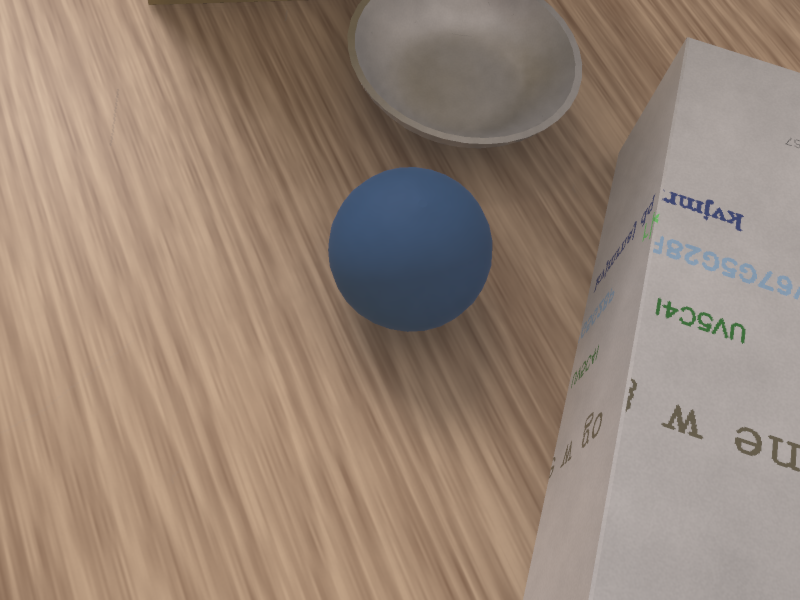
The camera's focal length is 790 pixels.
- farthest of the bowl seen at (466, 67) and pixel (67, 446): the bowl seen at (466, 67)
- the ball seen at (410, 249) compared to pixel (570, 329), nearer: the ball seen at (410, 249)
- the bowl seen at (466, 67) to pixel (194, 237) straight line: 0.14 m
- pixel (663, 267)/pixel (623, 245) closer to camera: pixel (663, 267)
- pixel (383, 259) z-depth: 0.25 m
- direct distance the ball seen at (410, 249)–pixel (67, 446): 0.13 m
